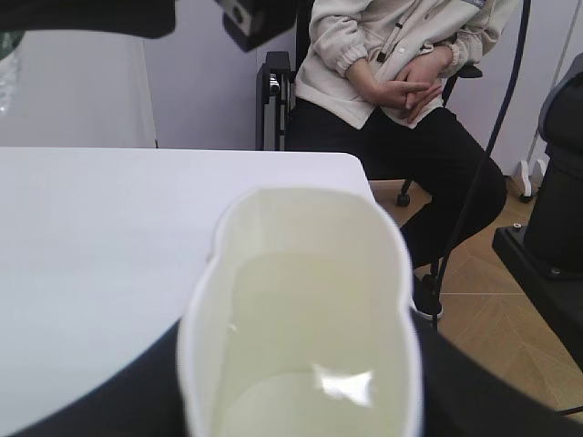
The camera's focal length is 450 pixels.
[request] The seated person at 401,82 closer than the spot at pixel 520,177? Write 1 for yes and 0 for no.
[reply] 1
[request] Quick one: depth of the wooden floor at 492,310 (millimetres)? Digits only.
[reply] 1300
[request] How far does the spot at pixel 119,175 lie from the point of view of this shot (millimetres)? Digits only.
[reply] 591
